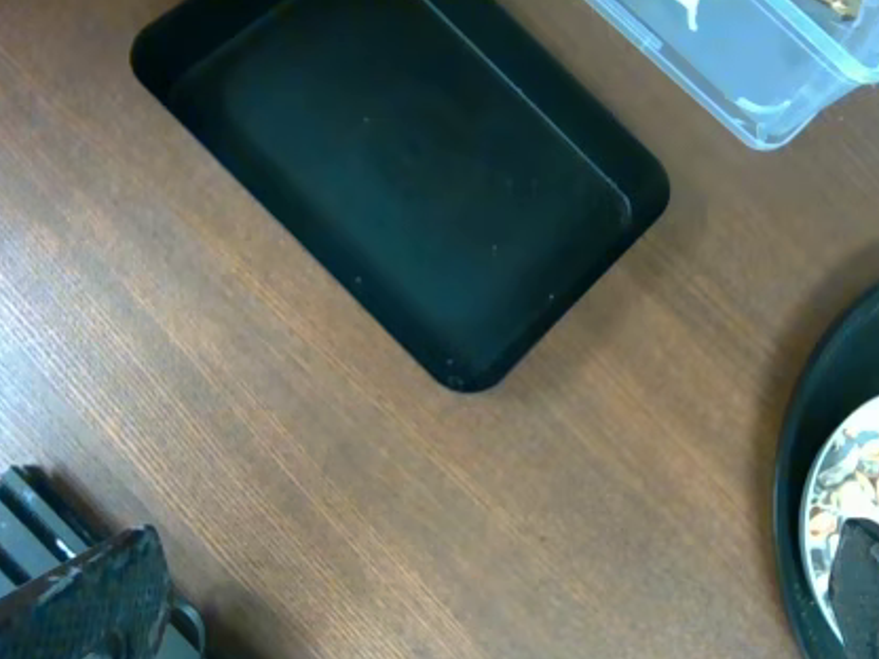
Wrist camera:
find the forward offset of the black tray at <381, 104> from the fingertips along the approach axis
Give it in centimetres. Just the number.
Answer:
36.5
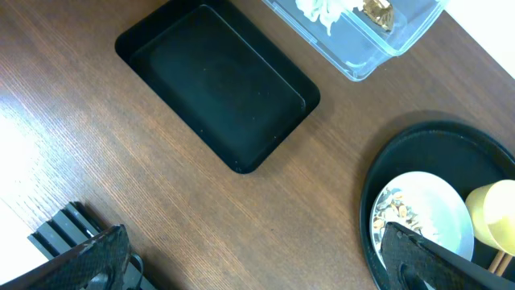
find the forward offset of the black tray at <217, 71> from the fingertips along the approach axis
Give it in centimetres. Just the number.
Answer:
36.0
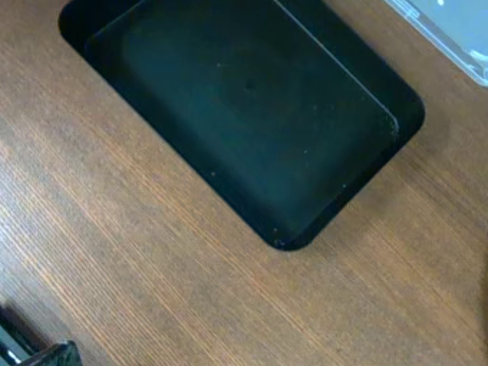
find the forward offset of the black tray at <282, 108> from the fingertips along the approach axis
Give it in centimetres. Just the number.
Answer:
34.3
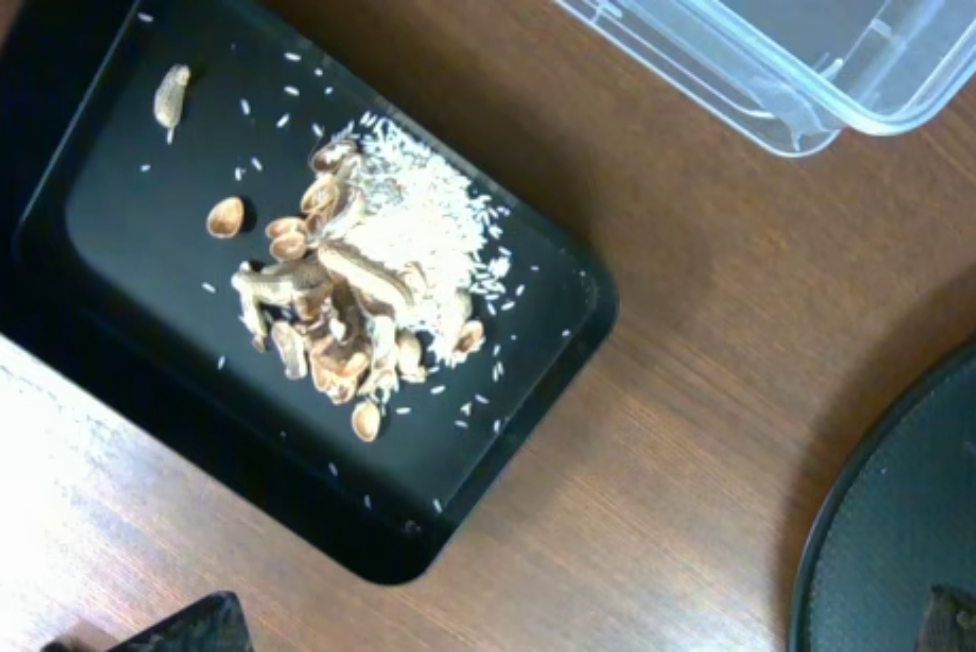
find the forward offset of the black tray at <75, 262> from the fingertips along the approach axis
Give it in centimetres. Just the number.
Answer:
25.7
